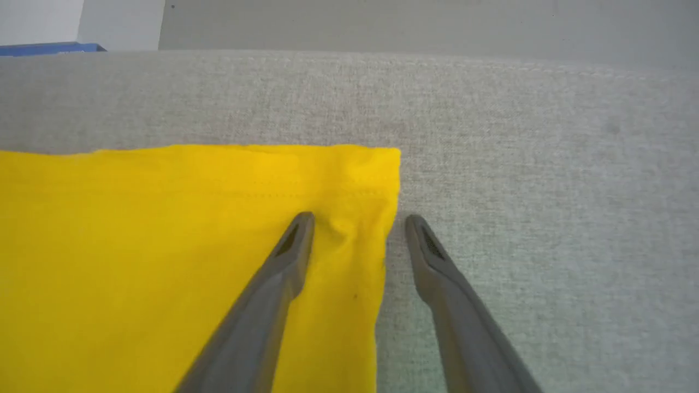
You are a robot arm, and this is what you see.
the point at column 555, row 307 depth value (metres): 0.111
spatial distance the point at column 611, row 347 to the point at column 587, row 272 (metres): 0.032
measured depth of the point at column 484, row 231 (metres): 0.119
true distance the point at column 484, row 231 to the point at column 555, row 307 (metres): 0.042
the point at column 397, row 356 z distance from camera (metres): 0.107
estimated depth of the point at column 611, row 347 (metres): 0.108
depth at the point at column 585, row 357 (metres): 0.108
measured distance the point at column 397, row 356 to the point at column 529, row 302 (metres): 0.060
